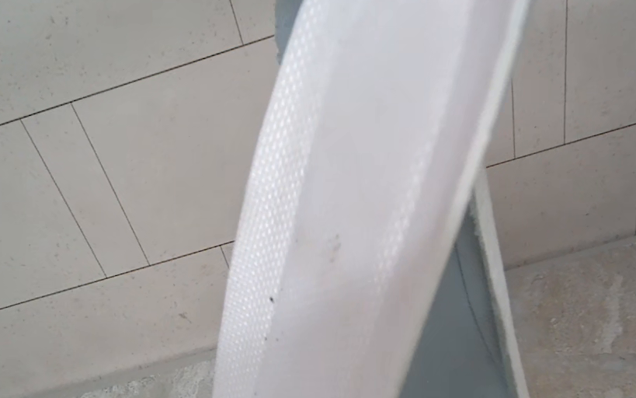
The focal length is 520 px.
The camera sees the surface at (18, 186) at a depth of 15.2in.
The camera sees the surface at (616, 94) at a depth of 15.1in.
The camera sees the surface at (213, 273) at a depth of 16.4in.
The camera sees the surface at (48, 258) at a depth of 16.0in.
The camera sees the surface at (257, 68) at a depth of 14.3in.
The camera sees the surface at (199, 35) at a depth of 14.0in.
